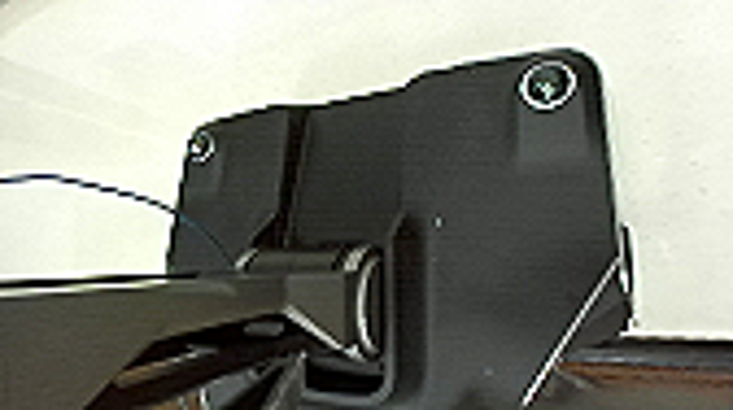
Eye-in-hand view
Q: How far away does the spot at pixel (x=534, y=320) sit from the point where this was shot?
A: 39.5 cm.
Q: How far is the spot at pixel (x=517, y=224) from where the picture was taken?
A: 42.5 cm.
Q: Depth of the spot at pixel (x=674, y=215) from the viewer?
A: 59.6 cm.
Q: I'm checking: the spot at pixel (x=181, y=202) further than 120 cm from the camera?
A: Nope.
